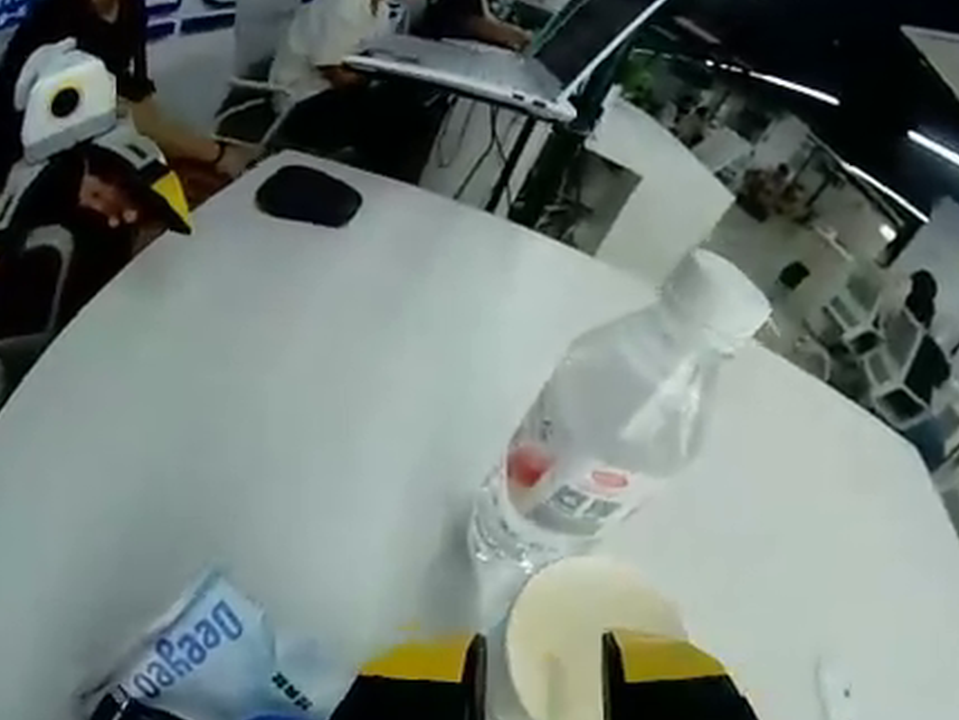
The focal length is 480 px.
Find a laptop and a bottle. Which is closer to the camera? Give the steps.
Laptop: at (539, 81), depth ≈ 48.4 cm
Bottle: at (613, 425), depth ≈ 15.5 cm
Comparison: 15.5 < 48.4
Closer to the camera: bottle
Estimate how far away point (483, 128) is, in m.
1.33
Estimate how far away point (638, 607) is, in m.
0.16
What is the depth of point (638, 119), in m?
2.26
